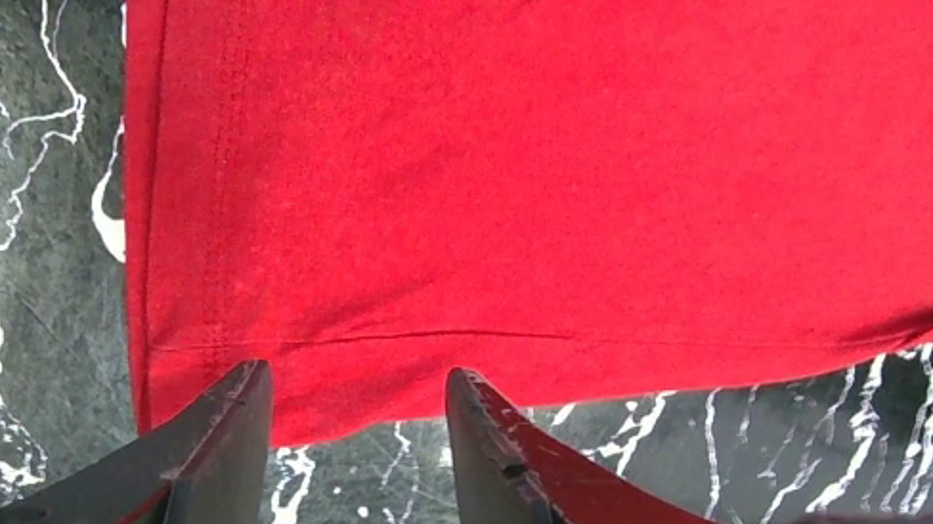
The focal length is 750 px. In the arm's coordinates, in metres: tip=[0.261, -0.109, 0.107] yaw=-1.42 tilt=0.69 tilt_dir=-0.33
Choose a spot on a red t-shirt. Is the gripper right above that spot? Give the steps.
Red t-shirt: pixel (576, 111)
Where the gripper would land: (253, 274)
Error right in the picture ≈ 0.115 m
Error up in the picture ≈ 0.050 m
Picture right, in the arm's axes = (cos(yaw), sin(yaw)) = (cos(-1.42), sin(-1.42)) = (0.150, -0.989)
Picture up, in the arm's axes = (-sin(yaw), cos(yaw)) = (0.989, 0.150)
Move = error right × picture right + error up × picture up = 0.115 × (0.150, -0.989) + 0.050 × (0.989, 0.150) = (0.067, -0.106) m
Goal = tip + move = (0.261, -0.109) + (0.067, -0.106) = (0.328, -0.215) m
Distance to move = √(0.067² + (-0.106)²) = 0.125 m
Lined up (within 0.02 m)? 0.125 ≥ 0.02, so no
